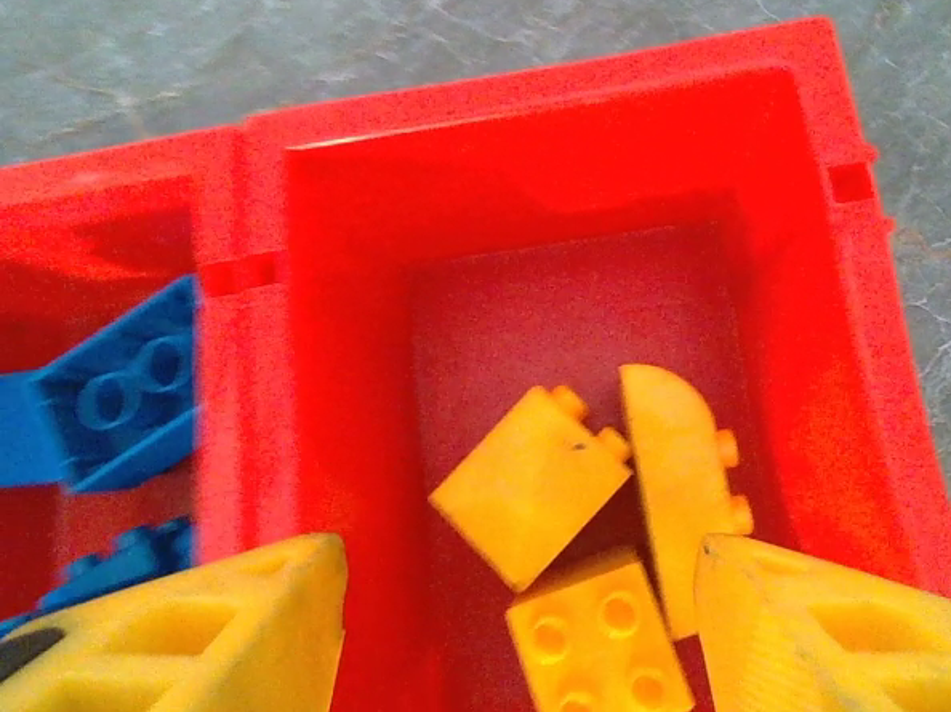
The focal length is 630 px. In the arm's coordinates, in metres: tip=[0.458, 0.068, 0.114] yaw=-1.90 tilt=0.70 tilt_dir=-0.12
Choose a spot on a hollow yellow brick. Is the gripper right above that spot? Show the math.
Hollow yellow brick: pixel (596, 653)
Going straight down, the gripper lands at: (561, 531)
Gap right in the image ≈ 0.007 m
Gap up in the image ≈ -0.025 m
Image right, in the arm's axes = (cos(yaw), sin(yaw)) = (cos(-1.90), sin(-1.90)) = (-0.323, -0.946)
Image up, in the arm's axes = (-sin(yaw), cos(yaw)) = (0.946, -0.323)
Move = gap right × image right + gap up × image up = 0.007 × (-0.323, -0.946) + (-0.025) × (0.946, -0.323) = (-0.026, 0.001) m
New position = tip + move = (0.458, 0.068) + (-0.026, 0.001) = (0.432, 0.069) m
Length of the move = √((-0.026)² + 0.001²) = 0.026 m
Lined up (within 0.02 m)? 0.026 ≥ 0.02, so no
